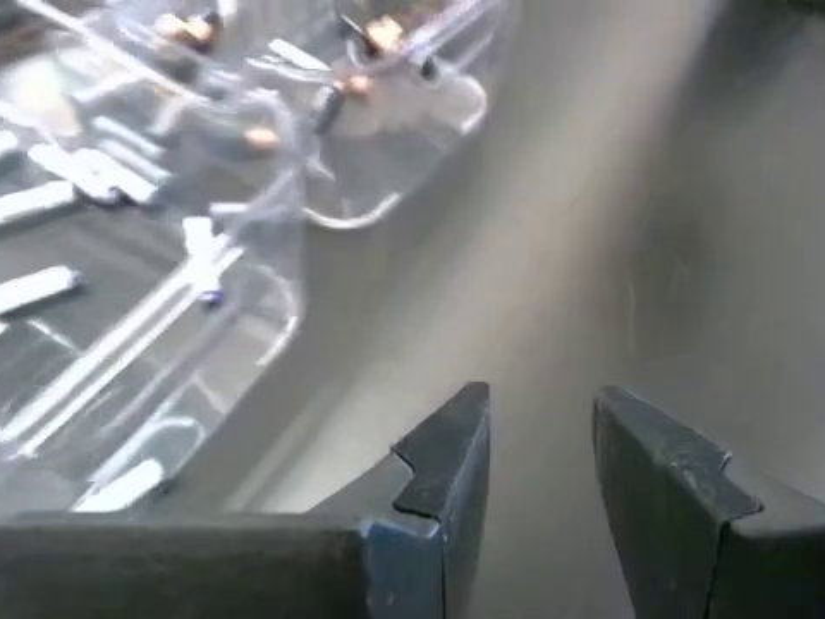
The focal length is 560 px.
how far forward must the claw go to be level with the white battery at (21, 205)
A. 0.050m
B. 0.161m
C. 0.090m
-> B.
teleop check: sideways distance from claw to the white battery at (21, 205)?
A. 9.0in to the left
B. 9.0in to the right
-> A.
